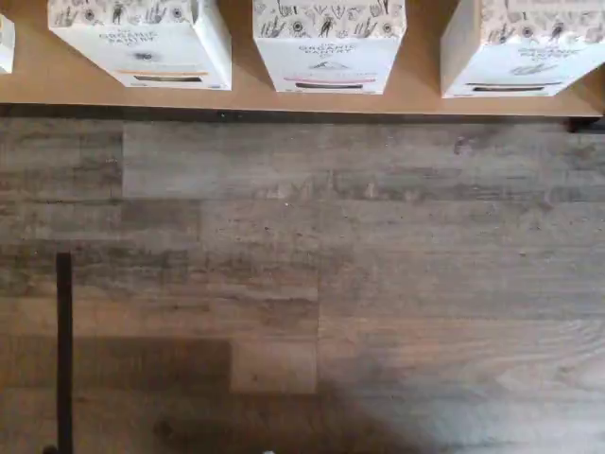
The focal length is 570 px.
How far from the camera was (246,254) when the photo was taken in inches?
27.91

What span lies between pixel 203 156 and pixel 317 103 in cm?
16.7

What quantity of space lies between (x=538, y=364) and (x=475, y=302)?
0.105 meters

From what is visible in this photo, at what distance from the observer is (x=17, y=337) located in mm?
720

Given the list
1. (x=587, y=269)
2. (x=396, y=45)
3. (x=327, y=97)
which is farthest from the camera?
(x=587, y=269)

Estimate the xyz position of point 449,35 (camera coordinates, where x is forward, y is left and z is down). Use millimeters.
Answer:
(575, -139, -202)

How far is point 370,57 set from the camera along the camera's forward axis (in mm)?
501

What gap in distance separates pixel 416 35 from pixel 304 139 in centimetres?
17.8

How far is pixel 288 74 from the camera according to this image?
56.2 centimetres

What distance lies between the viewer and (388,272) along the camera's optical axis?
70.1cm

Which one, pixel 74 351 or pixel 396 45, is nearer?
pixel 396 45

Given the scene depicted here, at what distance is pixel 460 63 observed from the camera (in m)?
0.527

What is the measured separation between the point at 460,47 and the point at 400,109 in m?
0.123

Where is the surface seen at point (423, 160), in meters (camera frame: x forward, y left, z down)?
(0.704, -0.140, -0.095)

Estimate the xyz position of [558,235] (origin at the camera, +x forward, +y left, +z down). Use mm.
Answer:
(695, -300, -2)

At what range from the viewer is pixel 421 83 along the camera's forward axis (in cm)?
63.3

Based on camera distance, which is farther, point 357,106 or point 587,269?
point 587,269

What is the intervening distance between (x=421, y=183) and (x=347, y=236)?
0.369 feet

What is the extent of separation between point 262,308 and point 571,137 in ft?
1.417

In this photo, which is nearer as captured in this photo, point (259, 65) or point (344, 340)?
point (259, 65)

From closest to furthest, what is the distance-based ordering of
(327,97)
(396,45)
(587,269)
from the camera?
1. (396,45)
2. (327,97)
3. (587,269)

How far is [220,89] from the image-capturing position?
0.639 metres

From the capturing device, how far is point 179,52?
521 millimetres
